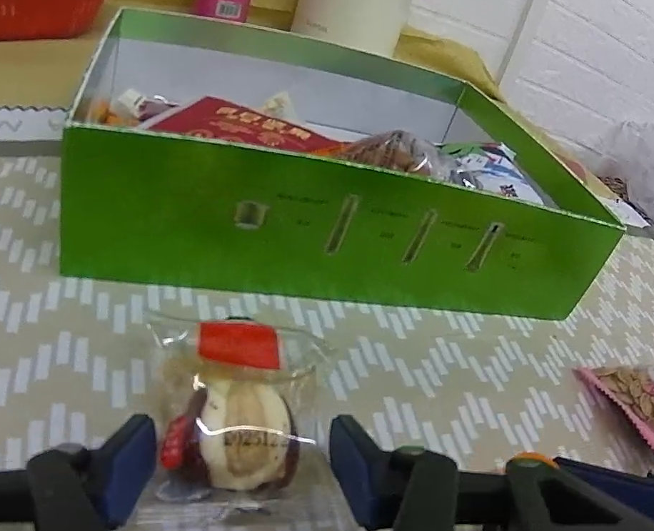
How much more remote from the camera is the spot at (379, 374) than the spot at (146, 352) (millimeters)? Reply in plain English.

Approximately 31mm.

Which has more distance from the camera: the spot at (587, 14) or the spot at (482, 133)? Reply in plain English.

The spot at (587, 14) is deeper.

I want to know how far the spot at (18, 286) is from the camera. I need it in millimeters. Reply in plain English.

187mm or so.

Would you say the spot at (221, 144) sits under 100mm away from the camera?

no

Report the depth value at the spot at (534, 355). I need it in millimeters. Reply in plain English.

262mm from the camera.

